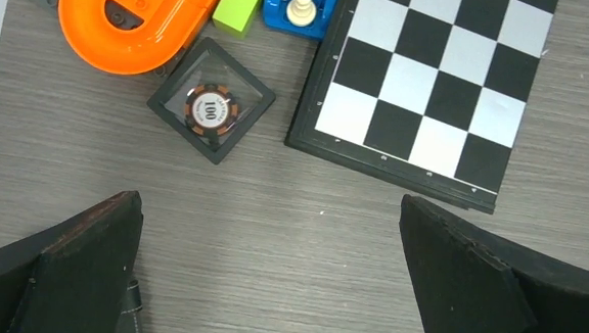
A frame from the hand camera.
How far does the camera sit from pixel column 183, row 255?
341 millimetres, roughly.
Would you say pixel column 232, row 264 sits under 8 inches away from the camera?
No
